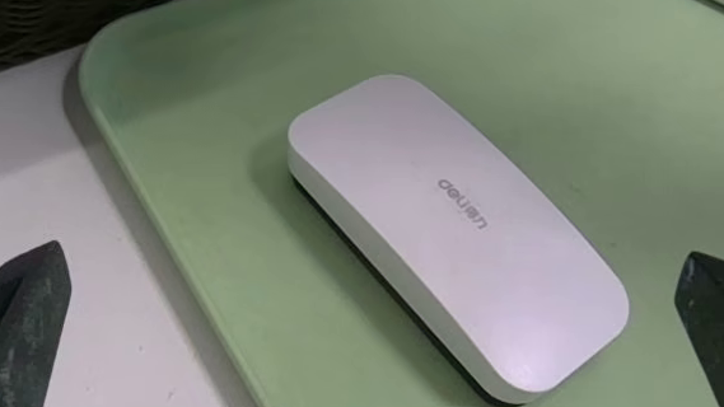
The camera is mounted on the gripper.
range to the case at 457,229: 273 millimeters
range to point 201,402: 258 millimeters
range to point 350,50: 359 millimeters
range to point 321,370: 269 millimeters
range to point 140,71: 330 millimeters
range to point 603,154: 349 millimeters
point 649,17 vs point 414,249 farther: point 649,17
